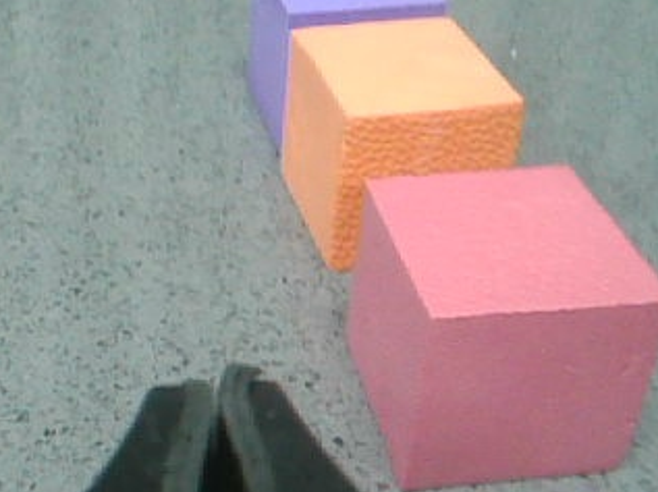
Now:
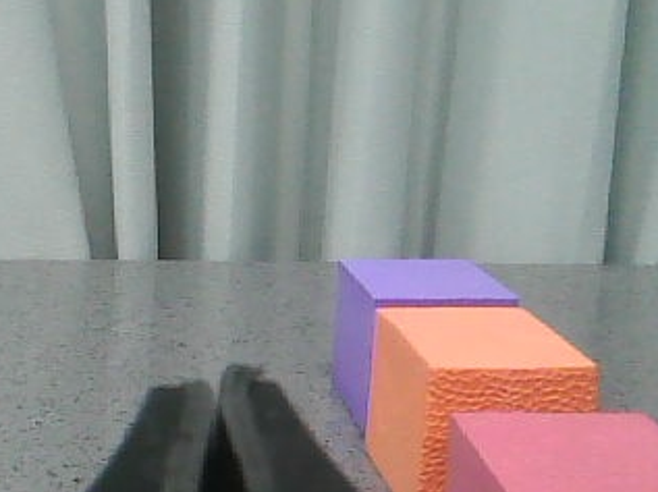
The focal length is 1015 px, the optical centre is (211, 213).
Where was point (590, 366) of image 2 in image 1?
[515, 100]
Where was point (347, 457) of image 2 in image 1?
[260, 185]
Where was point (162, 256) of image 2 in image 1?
out of view
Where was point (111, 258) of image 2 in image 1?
out of view
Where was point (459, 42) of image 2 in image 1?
out of view
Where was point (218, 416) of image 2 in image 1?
on the gripper
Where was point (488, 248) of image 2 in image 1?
out of view
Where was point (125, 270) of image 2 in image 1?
out of view
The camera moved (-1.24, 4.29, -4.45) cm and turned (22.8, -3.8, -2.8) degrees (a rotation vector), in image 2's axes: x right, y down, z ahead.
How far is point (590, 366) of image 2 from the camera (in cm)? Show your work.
In image 1: (515, 100)
Lens distortion: small
Corrected for the turn = (515, 100) rotated by (-22.8, 3.8, 2.8) degrees = (600, 533)
Parallax in y = 533 - 366 = 167 px
Pixels from centre = 533 - 213 = 320 px
Depth = (focal length × move down - pixels from centre × move ahead) / parallax = (1015 × 4.29 - 320 × (-4.45)) / 167 = (4354.35 - (-1424)) / 167 = 5778.35 / 167 = 34.6 cm
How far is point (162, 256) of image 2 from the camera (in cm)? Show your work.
In image 1: out of view, so can't triangulate
Depth by eye ≈ 69.4 cm
